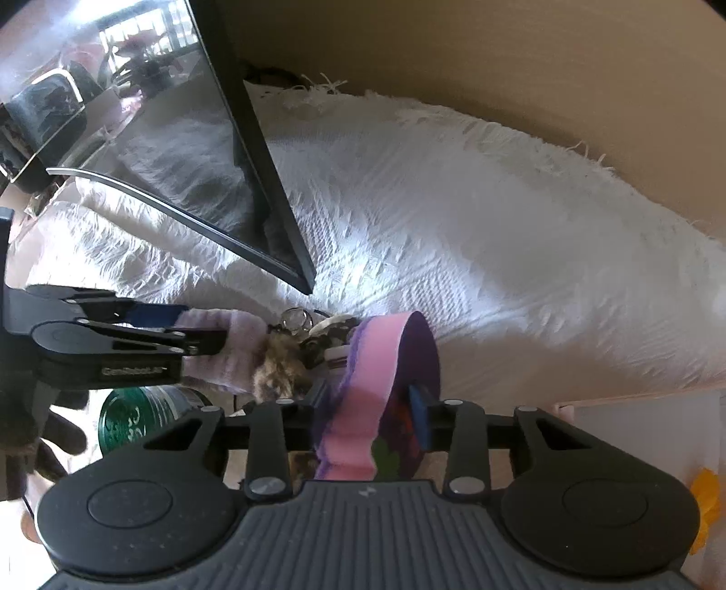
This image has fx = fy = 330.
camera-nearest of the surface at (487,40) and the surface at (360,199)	The surface at (487,40).
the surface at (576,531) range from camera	4 cm.
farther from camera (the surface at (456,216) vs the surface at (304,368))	The surface at (304,368).
